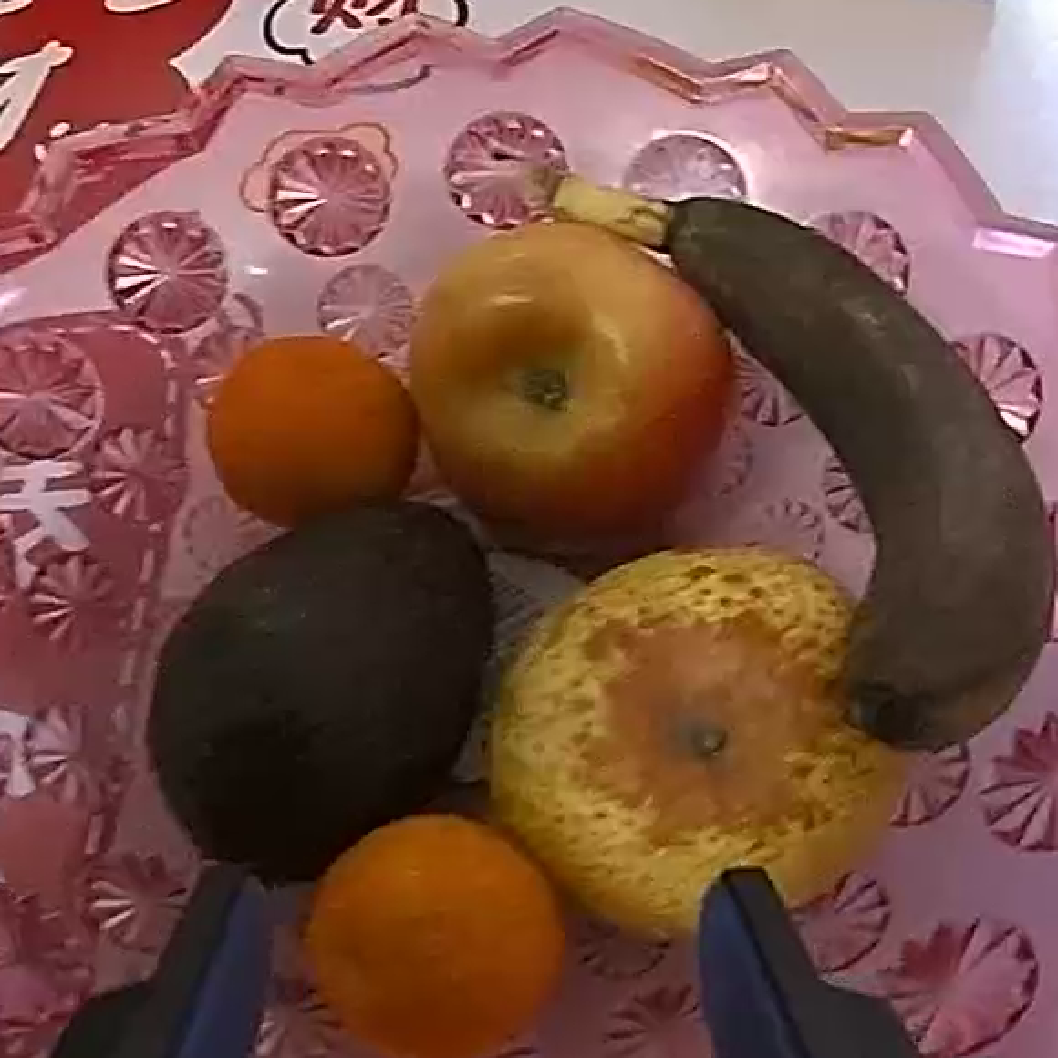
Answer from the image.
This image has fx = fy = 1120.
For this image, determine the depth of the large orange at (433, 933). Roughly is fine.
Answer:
The large orange at (433, 933) sits about 16 centimetres away.
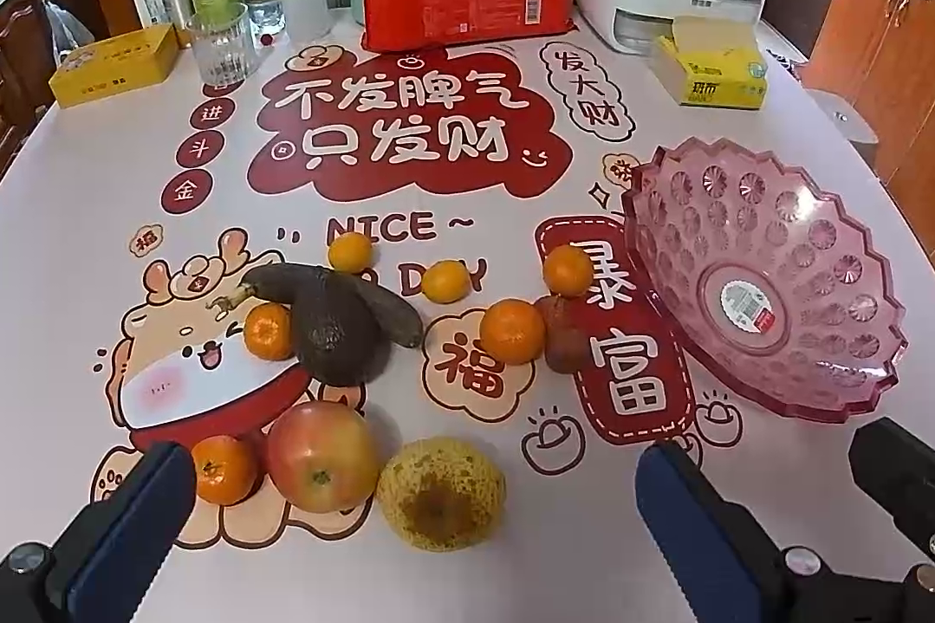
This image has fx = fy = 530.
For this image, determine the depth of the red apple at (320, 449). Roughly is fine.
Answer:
The red apple at (320, 449) sits about 28 centimetres away.
